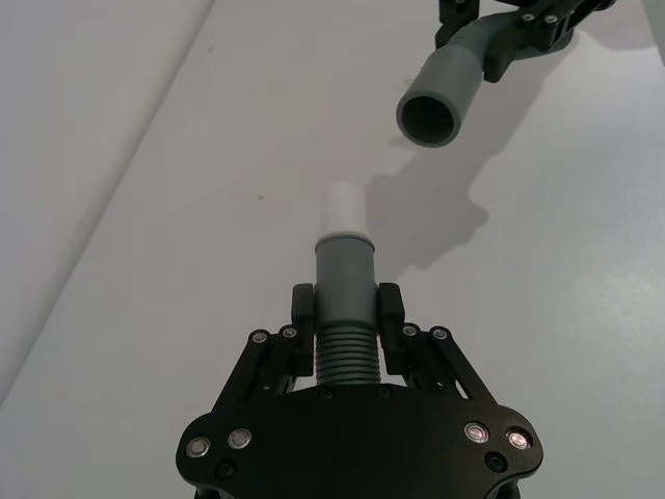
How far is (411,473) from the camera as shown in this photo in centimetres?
8.5

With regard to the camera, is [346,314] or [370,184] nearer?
[346,314]

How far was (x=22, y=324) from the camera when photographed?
1.037 feet

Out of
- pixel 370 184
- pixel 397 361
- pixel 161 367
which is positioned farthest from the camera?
pixel 370 184

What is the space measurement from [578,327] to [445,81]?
0.184 m

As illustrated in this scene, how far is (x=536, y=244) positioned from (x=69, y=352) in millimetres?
351

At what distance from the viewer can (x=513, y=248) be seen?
0.300 m

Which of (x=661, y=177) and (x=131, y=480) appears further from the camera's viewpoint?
(x=661, y=177)

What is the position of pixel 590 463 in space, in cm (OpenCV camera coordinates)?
(13.5, 11.0, 21.0)

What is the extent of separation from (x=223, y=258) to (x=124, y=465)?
0.158m

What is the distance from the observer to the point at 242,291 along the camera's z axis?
31.2cm

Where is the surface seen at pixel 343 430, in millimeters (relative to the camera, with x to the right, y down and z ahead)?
(3, 42, 94)

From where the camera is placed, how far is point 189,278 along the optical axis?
0.327 meters

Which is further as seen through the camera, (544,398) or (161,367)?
(161,367)

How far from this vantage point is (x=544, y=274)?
284 millimetres

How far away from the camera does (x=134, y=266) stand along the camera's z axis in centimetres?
33.9

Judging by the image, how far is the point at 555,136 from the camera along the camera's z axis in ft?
1.176

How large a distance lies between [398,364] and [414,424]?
4.6 cm

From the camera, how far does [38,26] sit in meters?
0.358

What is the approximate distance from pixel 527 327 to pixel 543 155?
0.168 meters

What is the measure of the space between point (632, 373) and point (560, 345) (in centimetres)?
3.9

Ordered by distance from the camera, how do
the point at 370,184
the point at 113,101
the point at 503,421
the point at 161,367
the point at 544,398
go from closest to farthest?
the point at 503,421
the point at 544,398
the point at 161,367
the point at 370,184
the point at 113,101

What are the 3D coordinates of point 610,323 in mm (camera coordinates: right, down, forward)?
(176, 46, 256)
